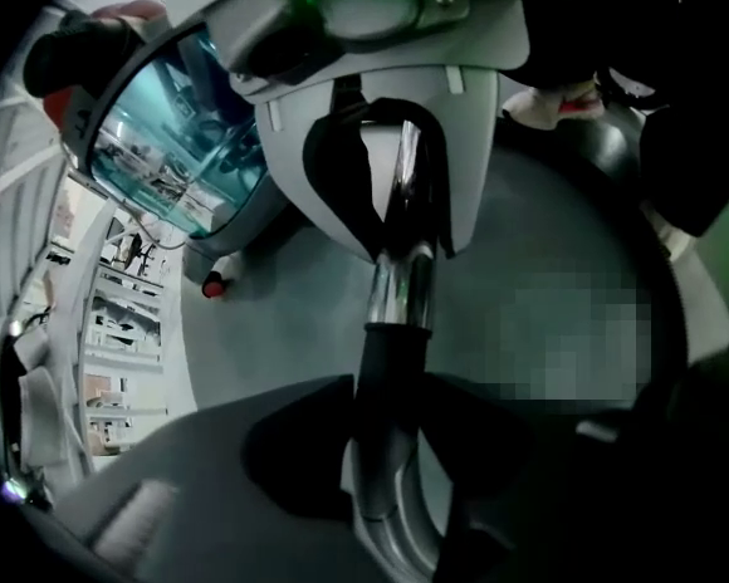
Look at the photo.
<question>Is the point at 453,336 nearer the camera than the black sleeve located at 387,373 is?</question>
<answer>Nope.</answer>
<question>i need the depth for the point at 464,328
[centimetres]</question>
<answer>16.8 centimetres.</answer>
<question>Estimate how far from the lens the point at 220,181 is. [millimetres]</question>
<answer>191 millimetres.</answer>
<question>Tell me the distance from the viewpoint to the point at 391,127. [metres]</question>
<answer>0.300 metres.</answer>
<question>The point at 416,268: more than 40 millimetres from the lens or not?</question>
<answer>Yep.</answer>
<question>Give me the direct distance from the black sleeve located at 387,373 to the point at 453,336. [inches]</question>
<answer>4.4 inches.</answer>
